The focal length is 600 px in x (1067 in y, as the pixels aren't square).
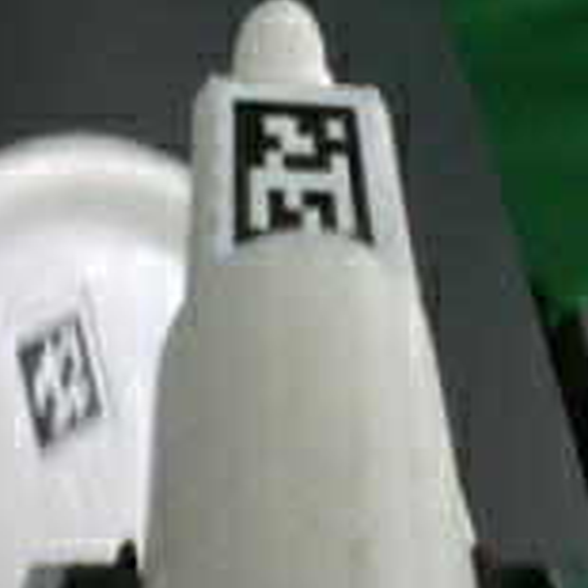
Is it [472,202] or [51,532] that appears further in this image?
[472,202]

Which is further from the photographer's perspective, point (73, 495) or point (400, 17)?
point (400, 17)

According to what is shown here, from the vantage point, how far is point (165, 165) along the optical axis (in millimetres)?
197

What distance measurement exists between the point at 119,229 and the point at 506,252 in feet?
0.806

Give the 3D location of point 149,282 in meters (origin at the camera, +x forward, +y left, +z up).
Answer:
(0.199, 0.048, 0.002)

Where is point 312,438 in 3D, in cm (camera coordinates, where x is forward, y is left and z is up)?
(7.1, -0.2, -1.0)

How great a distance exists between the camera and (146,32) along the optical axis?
22.5cm

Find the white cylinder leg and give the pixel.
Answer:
(290,404)

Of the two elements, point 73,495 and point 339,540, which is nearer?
point 339,540

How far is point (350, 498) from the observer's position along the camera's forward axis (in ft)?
0.225

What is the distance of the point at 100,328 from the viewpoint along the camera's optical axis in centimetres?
18.4

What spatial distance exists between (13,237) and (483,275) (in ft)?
0.823

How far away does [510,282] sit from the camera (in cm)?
35.5

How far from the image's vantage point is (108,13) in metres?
0.215

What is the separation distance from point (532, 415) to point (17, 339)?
0.274 m

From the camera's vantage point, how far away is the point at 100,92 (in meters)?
0.206

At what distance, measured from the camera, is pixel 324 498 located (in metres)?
0.068

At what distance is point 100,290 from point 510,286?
9.86 inches
